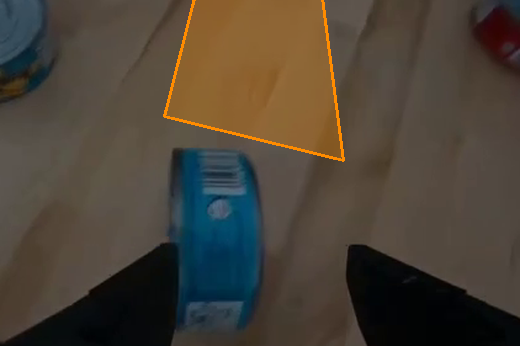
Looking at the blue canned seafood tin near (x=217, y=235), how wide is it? 3.5 cm
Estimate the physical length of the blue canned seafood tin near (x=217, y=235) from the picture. 7.5 cm
